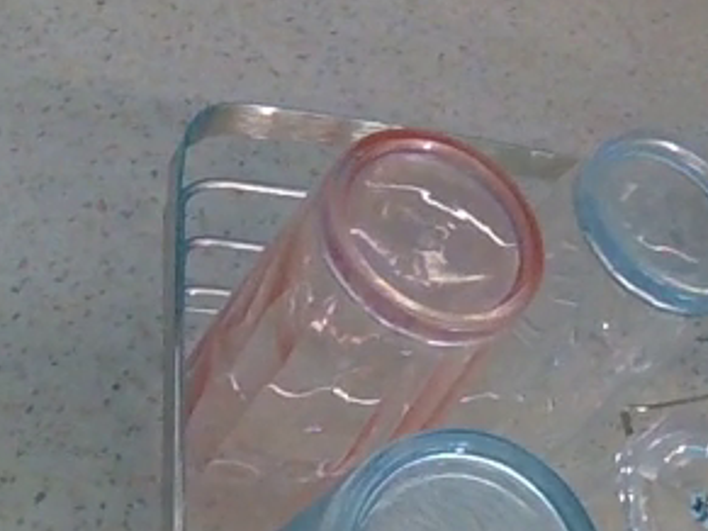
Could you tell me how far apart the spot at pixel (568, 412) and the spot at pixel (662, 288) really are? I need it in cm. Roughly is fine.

roughly 6 centimeters

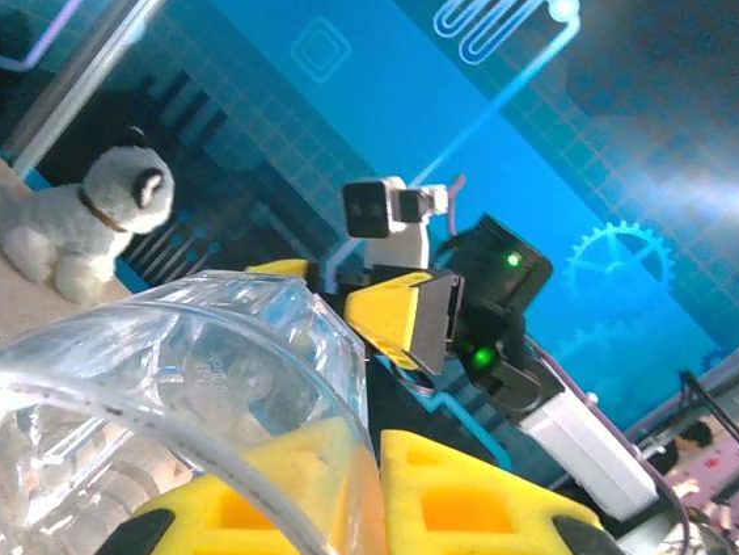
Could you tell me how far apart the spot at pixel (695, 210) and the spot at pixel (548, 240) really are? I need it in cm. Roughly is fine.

roughly 21 centimeters

